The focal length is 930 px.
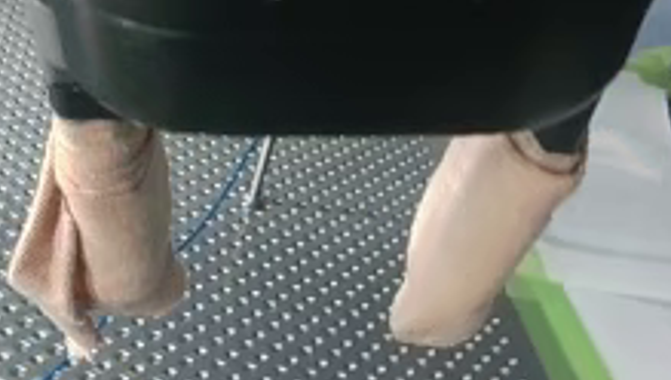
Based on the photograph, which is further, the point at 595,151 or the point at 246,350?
the point at 595,151

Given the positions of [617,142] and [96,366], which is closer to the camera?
[96,366]

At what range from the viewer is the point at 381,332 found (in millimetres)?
649

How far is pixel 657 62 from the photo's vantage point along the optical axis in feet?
3.920

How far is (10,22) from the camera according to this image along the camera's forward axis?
83.8 centimetres

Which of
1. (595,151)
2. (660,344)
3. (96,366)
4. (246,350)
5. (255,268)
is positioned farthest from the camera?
(595,151)

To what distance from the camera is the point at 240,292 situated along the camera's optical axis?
0.641 m

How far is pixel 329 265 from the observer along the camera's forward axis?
2.272 ft

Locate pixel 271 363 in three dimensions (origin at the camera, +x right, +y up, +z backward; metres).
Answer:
(-0.041, -0.112, -0.596)

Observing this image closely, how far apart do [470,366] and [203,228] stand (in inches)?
8.35

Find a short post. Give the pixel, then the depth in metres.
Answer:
(258, 176), 0.706 metres

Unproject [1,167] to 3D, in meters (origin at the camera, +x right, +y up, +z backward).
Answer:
(-0.246, 0.017, -0.669)

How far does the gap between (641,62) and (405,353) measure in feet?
2.257

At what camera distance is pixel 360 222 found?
0.741 metres

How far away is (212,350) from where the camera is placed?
0.591 meters

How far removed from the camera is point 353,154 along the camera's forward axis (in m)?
0.816

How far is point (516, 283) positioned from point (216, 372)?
0.274 meters

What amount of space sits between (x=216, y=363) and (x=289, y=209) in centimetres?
17.6
